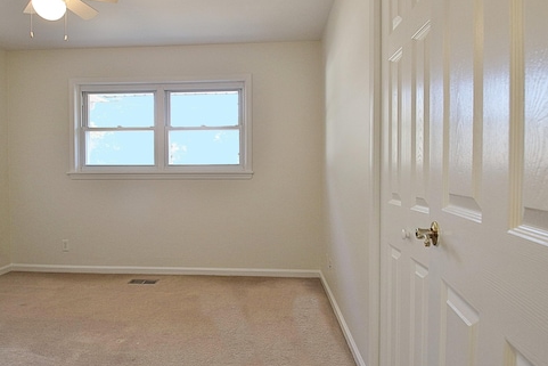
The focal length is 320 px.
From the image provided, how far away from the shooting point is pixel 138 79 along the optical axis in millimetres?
3498

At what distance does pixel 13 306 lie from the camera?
2604 mm

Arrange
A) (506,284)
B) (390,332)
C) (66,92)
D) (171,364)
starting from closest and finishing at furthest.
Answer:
1. (506,284)
2. (390,332)
3. (171,364)
4. (66,92)

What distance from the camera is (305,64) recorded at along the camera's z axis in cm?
352

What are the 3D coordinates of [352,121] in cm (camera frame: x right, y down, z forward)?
(48, -39, 203)

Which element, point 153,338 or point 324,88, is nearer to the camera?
point 153,338

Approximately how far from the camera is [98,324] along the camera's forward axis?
2338 millimetres

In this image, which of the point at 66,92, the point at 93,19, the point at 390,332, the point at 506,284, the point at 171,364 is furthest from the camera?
the point at 66,92

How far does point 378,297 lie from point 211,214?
2331 mm

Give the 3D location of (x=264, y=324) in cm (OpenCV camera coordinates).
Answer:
(-8, 108, 244)

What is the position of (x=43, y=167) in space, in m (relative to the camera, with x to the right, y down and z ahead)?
(-2.75, -0.19, 3.51)

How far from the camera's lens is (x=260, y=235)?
359cm

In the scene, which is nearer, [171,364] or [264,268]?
[171,364]

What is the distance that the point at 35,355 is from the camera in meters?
1.89

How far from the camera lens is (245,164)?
355 centimetres

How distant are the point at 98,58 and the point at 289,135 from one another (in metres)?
2.41

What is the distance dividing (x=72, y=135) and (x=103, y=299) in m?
1.93

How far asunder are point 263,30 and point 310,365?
296 cm

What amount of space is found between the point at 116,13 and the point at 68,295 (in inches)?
105

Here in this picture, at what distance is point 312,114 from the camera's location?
353 centimetres

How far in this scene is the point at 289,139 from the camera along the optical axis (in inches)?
140

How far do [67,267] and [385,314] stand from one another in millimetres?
3602
